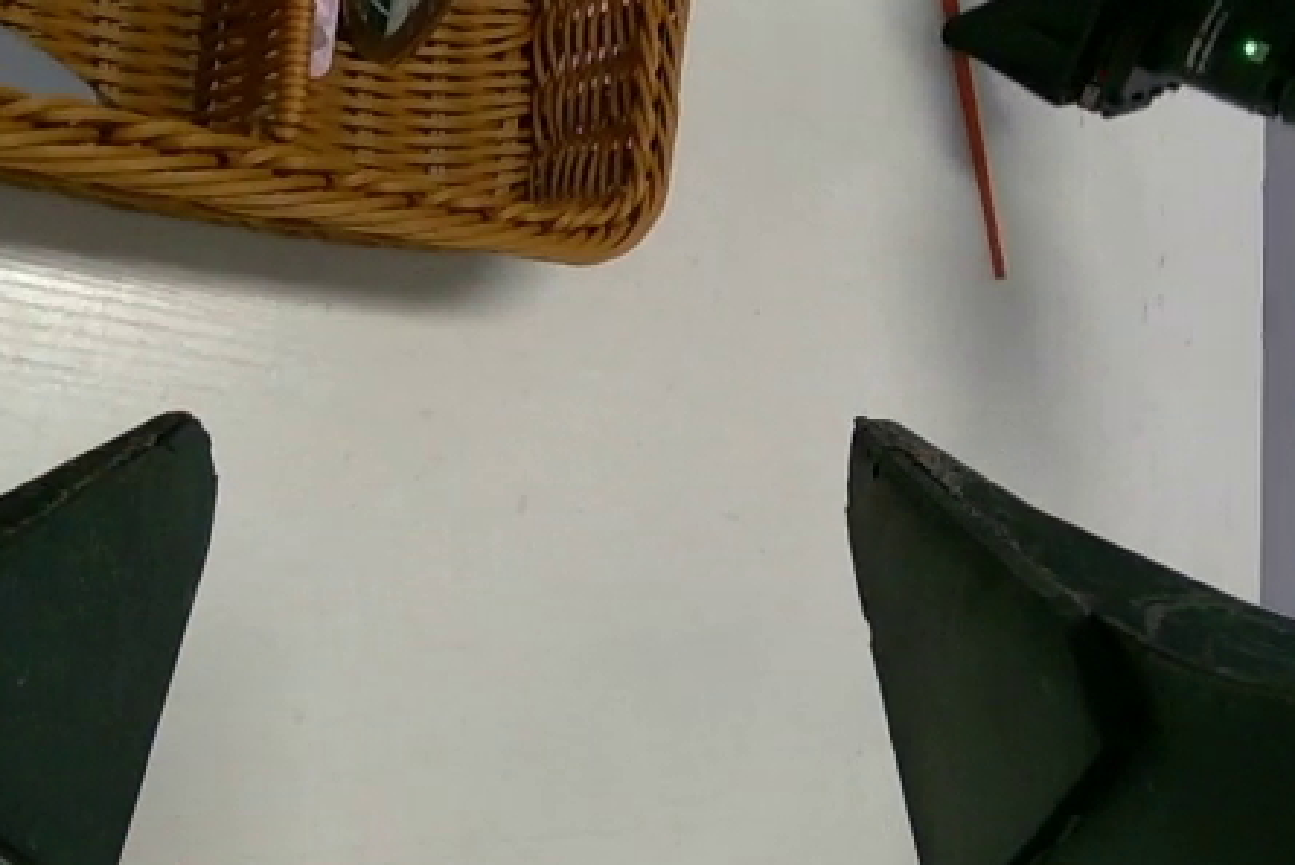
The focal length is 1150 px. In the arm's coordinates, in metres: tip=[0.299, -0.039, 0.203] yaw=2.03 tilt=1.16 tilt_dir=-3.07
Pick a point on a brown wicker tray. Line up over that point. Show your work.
Brown wicker tray: pixel (519, 141)
Spot straight below the gripper: (59, 451)
Gap right in the image ≈ 0.135 m
Gap up in the image ≈ 0.104 m
Image right, in the arm's axes = (cos(yaw), sin(yaw)) = (cos(2.03), sin(2.03)) = (-0.443, 0.896)
Image up, in the arm's axes = (-sin(yaw), cos(yaw)) = (-0.896, -0.443)
Move = gap right × image right + gap up × image up = 0.135 × (-0.443, 0.896) + 0.104 × (-0.896, -0.443) = (-0.153, 0.075) m
New position = tip + move = (0.299, -0.039) + (-0.153, 0.075) = (0.146, 0.036) m
Length of the move = √((-0.153)² + 0.075²) = 0.170 m
Lined up already (within 0.02 m)? 0.170 ≥ 0.02, so no
